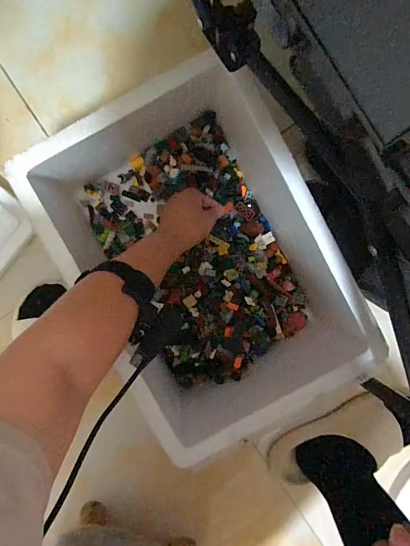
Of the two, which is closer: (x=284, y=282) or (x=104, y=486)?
(x=284, y=282)

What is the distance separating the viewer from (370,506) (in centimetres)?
52.6

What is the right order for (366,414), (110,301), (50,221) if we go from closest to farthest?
(110,301) → (50,221) → (366,414)

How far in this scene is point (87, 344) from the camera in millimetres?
277

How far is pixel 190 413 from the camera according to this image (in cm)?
54.5

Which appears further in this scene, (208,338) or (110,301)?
(208,338)

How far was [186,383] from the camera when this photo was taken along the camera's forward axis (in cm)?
55.2

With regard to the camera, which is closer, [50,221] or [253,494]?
[50,221]

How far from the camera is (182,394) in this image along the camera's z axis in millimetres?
549

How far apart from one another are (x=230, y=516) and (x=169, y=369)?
348 millimetres

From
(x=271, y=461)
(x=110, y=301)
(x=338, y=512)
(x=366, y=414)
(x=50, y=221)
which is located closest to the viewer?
(x=110, y=301)

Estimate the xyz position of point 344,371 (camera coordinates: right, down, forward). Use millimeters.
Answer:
(165, 117, 425)

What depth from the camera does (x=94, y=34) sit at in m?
0.538

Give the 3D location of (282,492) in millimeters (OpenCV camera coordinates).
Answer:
(147, 417, 678)

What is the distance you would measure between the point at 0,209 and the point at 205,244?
1.105ft

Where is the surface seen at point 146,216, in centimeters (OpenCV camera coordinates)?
(-9.6, -9.1, 56.5)

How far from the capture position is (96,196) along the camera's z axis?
54.3 cm

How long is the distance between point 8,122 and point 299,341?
0.594m

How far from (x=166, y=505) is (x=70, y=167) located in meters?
0.634

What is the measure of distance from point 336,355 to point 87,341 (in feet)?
1.408

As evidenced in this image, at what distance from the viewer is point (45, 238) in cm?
38.8

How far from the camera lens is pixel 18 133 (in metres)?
0.554

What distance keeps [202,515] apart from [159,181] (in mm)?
622
